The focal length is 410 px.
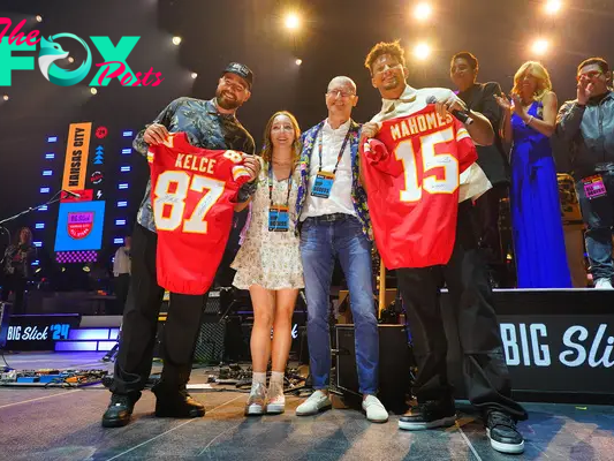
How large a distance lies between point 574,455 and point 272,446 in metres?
1.14

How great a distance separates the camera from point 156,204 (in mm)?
2348

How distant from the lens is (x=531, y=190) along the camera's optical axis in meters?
3.39

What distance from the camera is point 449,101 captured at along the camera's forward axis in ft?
6.79

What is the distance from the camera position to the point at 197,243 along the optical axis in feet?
7.55

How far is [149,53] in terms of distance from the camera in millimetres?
11364

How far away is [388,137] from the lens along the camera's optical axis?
88.4 inches

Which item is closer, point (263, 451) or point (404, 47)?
point (263, 451)

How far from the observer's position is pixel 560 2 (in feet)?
21.2

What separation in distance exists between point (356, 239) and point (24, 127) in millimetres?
15505

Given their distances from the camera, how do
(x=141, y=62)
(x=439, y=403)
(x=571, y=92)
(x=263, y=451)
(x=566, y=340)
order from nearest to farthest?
(x=263, y=451)
(x=439, y=403)
(x=566, y=340)
(x=571, y=92)
(x=141, y=62)

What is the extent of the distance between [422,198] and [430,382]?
916 mm

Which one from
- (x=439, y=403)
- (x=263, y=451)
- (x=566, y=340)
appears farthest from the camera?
(x=566, y=340)

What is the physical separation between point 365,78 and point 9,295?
8685 millimetres

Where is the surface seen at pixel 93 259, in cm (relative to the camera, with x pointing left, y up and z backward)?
(718, -99, -1374)

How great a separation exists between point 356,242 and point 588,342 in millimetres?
1568

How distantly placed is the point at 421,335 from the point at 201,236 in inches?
51.6

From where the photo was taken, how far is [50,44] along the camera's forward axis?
36.5ft

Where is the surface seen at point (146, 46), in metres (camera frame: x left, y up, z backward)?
(4.34, 4.98, -11.03)

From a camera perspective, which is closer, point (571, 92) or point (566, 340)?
point (566, 340)

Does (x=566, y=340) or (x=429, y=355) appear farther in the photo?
(x=566, y=340)

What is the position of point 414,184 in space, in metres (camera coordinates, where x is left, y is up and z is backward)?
(-0.56, 0.24, -2.09)

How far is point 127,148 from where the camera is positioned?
15.0 meters
